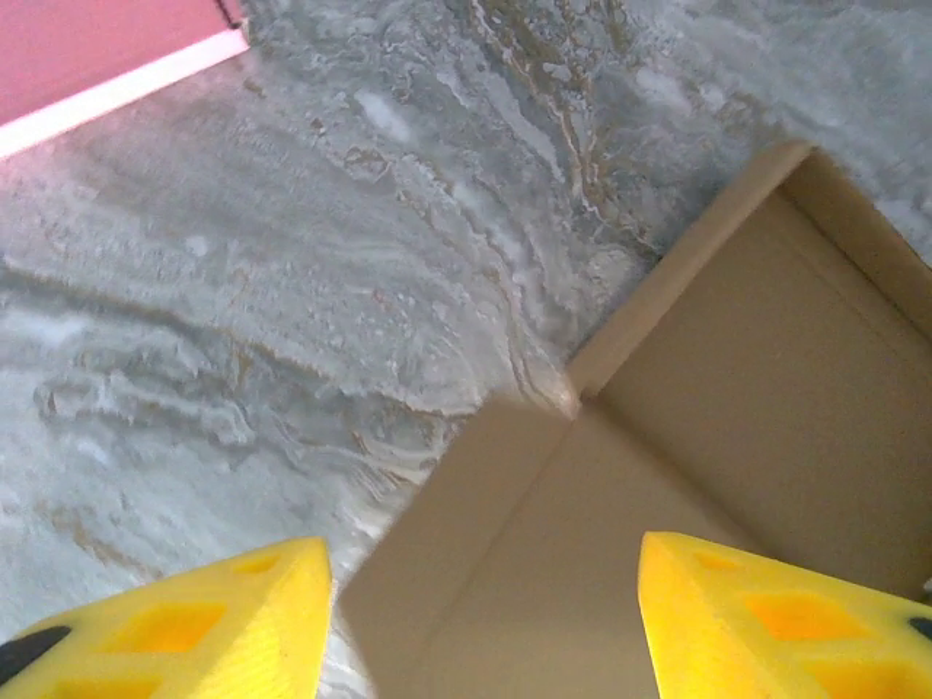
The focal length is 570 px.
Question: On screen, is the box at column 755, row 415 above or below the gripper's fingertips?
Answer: Above.

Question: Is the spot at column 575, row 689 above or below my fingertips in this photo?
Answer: Below.

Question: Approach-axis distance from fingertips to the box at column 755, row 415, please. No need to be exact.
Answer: Approx. 0.22 m.

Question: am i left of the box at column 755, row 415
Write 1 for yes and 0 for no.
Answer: 1

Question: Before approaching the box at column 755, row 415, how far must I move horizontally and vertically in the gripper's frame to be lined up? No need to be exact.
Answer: Right: 0.17 m, down: 0.11 m.

